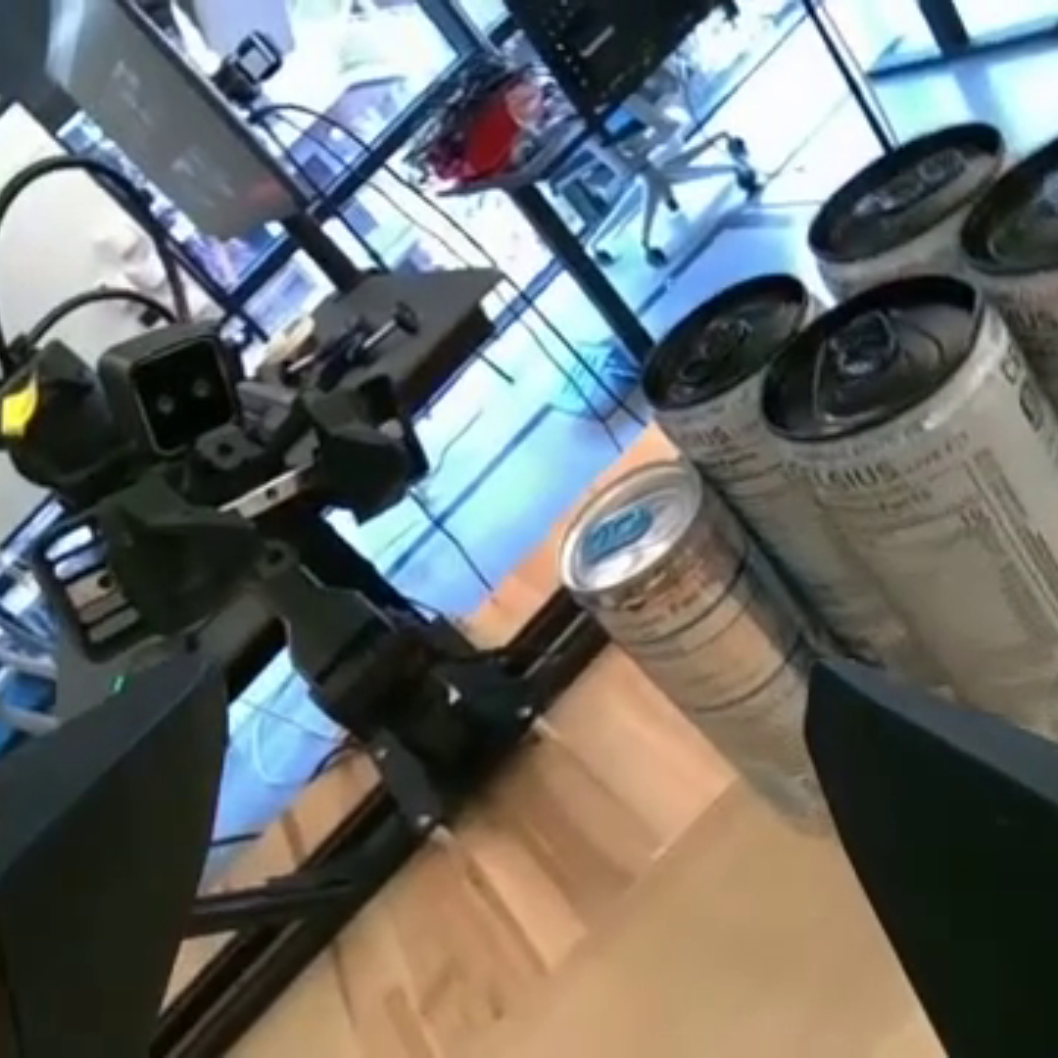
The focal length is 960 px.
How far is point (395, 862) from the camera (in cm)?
70.4
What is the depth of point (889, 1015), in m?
0.273
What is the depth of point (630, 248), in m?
3.477
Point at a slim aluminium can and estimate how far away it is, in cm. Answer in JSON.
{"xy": [671, 577], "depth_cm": 26.7}
